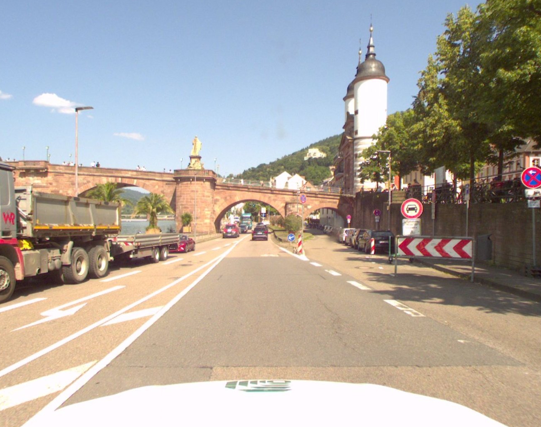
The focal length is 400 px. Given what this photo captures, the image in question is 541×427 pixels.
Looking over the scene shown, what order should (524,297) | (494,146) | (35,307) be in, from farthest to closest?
(494,146) → (524,297) → (35,307)

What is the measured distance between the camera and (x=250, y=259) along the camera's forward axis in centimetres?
1978

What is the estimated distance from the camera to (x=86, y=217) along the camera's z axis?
12110 mm

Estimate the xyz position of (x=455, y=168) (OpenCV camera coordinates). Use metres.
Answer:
(14.88, -3.52, 33.63)

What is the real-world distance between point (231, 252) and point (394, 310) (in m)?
19.6

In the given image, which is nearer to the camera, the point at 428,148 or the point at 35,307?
the point at 35,307

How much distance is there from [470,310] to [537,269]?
214 inches

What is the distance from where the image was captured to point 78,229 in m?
11.5

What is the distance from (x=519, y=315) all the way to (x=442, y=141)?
13.3 m

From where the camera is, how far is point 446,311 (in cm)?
732

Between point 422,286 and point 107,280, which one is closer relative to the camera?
point 422,286

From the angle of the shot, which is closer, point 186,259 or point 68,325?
point 68,325

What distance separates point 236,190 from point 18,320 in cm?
5881

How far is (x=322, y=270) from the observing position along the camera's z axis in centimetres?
1421

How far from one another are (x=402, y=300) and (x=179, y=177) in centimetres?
5483

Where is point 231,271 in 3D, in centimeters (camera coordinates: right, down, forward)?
(-144, 204, 1420)

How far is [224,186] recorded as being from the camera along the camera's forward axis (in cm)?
6517

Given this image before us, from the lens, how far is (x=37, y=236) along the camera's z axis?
386 inches

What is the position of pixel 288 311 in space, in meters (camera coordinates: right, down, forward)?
(0.30, 1.75, 7.22)

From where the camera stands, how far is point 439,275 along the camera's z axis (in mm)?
12853

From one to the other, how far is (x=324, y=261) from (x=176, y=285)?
8875 millimetres

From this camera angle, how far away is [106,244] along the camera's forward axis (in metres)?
13.6

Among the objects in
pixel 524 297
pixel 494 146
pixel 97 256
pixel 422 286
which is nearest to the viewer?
pixel 524 297
